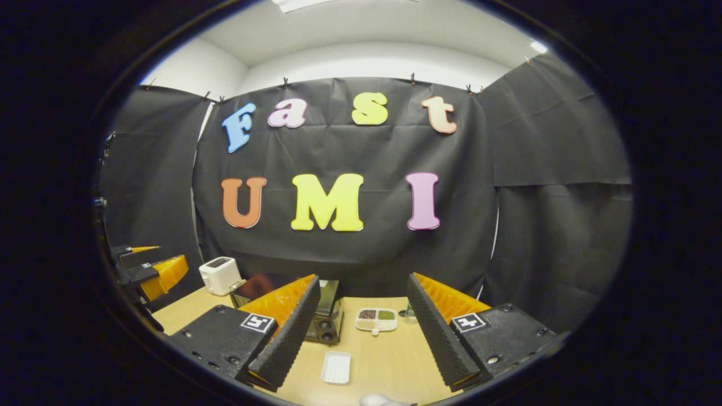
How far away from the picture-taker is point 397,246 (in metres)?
0.794

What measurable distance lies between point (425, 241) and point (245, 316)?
2.691 ft

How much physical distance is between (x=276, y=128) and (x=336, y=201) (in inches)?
22.23

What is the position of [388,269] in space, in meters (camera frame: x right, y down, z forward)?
(0.127, 0.332, 0.796)

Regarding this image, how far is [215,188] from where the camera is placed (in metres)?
0.794

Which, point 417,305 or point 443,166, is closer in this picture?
point 417,305

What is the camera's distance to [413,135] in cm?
80.0

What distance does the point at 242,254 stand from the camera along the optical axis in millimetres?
798

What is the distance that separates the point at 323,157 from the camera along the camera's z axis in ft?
2.698

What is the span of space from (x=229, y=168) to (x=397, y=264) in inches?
42.30

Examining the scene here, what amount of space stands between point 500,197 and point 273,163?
117.7 cm

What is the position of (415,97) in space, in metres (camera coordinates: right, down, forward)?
(0.302, -0.700, 0.811)

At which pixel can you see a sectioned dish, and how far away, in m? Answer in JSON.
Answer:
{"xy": [376, 319], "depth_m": 0.578}

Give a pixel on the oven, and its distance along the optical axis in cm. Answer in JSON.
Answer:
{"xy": [328, 316], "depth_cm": 40.1}

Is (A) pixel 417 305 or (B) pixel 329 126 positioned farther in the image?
(B) pixel 329 126

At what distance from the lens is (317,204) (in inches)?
32.35

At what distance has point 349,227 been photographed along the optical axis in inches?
32.17

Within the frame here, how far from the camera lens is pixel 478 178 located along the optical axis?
780 millimetres

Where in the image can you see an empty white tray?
(336, 367)
